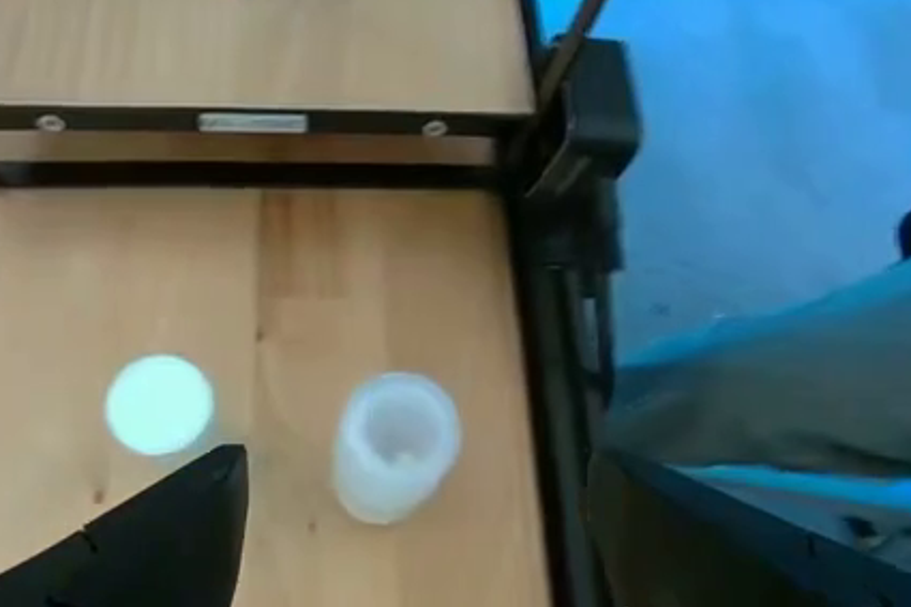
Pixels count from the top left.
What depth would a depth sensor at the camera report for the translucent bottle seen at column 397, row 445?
0.18 m.

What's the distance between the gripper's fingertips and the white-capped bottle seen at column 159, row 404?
0.09 m.

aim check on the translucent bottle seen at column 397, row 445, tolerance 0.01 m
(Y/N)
N.

